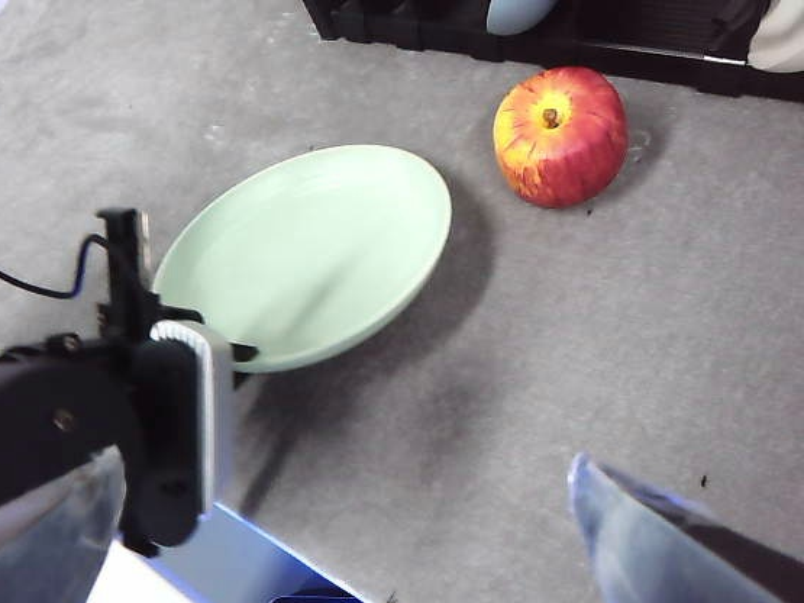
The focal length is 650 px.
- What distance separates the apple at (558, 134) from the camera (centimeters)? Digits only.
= 34.3
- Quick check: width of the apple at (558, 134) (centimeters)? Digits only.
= 7.0
